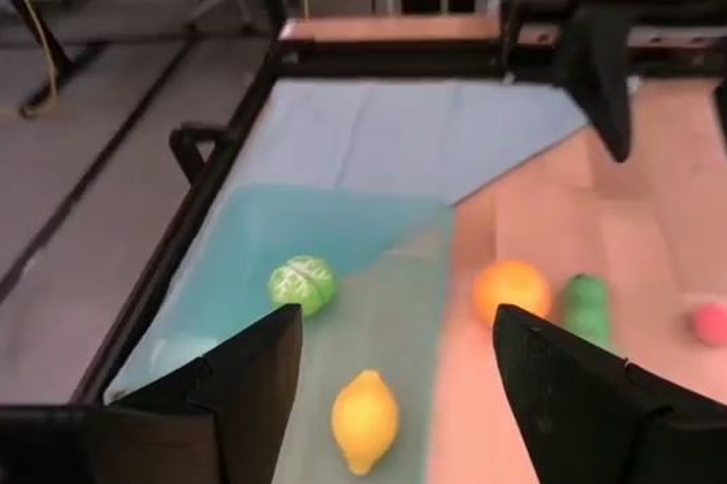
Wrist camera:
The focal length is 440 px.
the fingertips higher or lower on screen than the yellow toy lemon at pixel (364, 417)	Higher.
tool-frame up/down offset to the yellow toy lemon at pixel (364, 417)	Down: 13.4cm.
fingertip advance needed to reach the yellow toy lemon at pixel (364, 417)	12.0cm.
